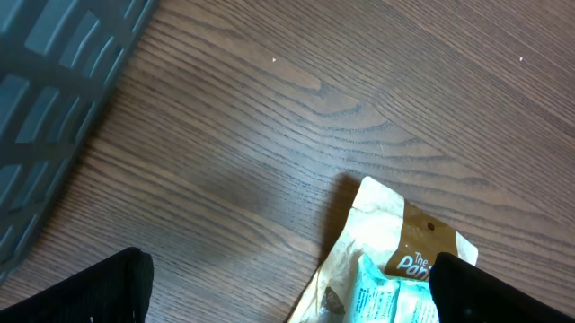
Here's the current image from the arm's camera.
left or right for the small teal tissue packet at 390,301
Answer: right
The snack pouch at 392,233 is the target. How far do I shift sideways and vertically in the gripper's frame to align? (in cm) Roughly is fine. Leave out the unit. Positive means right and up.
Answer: [+8, -7]
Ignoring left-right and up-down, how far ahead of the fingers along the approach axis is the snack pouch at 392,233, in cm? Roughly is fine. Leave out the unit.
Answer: 10
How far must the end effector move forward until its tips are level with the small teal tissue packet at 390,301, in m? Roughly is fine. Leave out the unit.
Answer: 0.06
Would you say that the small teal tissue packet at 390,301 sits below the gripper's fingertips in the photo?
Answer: yes
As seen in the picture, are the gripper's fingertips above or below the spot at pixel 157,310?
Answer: above
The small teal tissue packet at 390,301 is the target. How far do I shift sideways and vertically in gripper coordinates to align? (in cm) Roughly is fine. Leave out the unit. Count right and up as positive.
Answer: [+7, -10]
